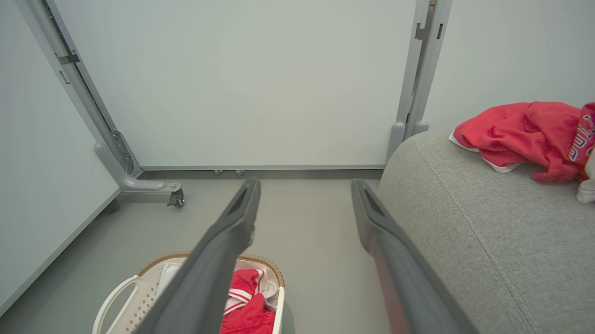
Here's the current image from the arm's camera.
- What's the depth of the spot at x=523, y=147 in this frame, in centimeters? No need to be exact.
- 27 cm from the camera.
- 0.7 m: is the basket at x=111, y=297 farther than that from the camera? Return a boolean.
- False
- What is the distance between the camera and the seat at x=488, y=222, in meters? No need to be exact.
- Maybe 0.25 m.
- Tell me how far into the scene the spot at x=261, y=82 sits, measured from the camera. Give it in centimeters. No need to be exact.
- It's roughly 67 cm from the lens.
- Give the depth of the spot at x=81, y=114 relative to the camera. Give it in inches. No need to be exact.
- The camera is 25 in from the spot at x=81, y=114.
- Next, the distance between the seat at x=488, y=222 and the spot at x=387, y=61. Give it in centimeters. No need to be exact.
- approx 50 cm
